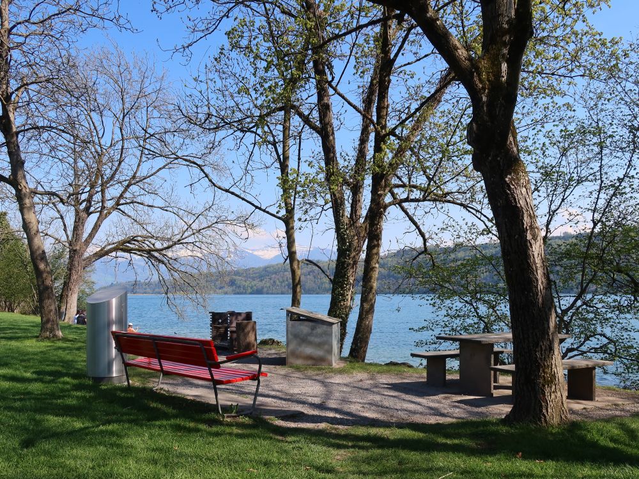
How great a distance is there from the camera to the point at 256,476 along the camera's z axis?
4086 millimetres

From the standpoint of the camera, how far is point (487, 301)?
1495cm

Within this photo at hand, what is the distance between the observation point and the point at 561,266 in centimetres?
1408

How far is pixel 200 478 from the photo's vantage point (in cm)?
400

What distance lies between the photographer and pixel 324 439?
17.6 feet

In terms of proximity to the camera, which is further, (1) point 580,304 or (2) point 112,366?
(1) point 580,304

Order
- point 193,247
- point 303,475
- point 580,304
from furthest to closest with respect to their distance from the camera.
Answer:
point 193,247
point 580,304
point 303,475

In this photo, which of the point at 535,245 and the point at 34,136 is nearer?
the point at 535,245

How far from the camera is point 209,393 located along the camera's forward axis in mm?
7406

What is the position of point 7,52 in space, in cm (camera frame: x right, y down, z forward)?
(-635, -381, 1166)

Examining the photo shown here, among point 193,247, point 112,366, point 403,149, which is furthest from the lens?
point 193,247

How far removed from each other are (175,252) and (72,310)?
15.8ft

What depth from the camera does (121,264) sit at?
24875 mm

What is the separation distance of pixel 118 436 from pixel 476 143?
4358 mm

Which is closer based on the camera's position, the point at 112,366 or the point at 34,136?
the point at 112,366

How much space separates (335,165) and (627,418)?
8263 millimetres

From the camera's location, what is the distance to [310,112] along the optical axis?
44.3 feet

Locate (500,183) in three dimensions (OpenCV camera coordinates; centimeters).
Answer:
(182, -56, 577)

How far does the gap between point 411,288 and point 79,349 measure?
846 centimetres

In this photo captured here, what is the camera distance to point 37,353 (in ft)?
32.9

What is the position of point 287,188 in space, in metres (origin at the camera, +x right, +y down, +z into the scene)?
(-0.68, -1.08, 12.16)

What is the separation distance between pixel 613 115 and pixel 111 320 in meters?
12.4

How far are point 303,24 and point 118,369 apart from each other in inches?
274
